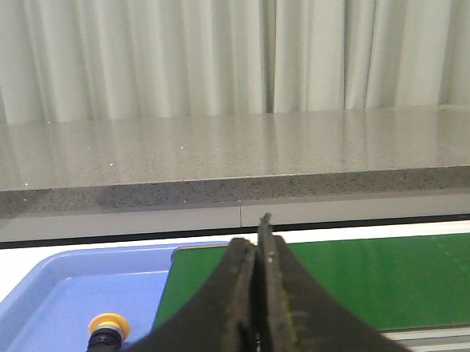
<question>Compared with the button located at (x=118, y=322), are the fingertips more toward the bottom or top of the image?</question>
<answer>top</answer>
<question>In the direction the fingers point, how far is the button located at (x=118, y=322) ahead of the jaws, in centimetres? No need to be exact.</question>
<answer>22 centimetres</answer>
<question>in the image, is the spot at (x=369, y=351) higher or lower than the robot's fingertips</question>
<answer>lower</answer>
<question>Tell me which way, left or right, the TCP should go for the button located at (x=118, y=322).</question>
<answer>left</answer>
